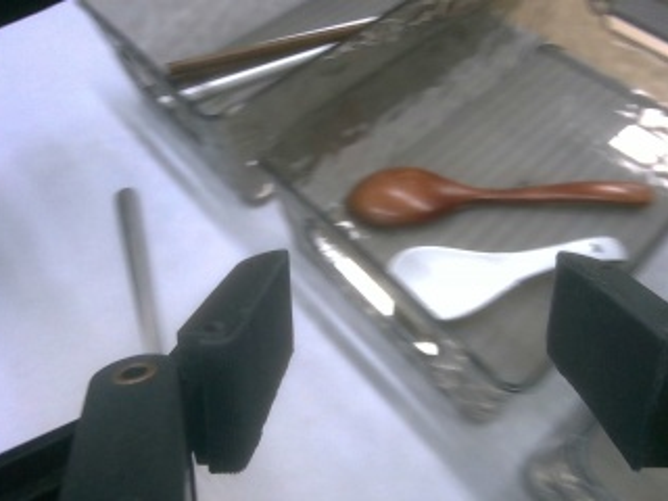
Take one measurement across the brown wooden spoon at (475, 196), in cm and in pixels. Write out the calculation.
True size ≈ 18.0 cm
Endpoints: (349, 196), (652, 196)
Size in pixels = 652 - 349 = 303 px
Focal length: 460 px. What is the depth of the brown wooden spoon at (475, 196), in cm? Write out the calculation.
Depth = focal length · true size / size in pixels = 460 · 18.0 / 303 = 27.3 cm
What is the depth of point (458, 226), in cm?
27.2
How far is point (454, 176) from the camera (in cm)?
29.1
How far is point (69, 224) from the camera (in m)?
0.284
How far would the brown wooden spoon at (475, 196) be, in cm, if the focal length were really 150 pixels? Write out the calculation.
Depth = focal length · true size / size in pixels = 150 · 18.0 / 303 = 8.9 cm
